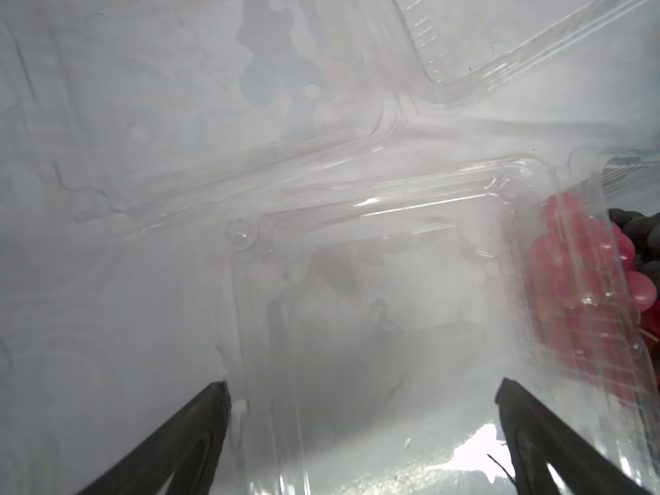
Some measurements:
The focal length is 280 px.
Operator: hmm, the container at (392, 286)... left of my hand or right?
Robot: Hmm, right.
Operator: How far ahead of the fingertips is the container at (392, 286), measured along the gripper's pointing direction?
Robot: Around 47mm forward.
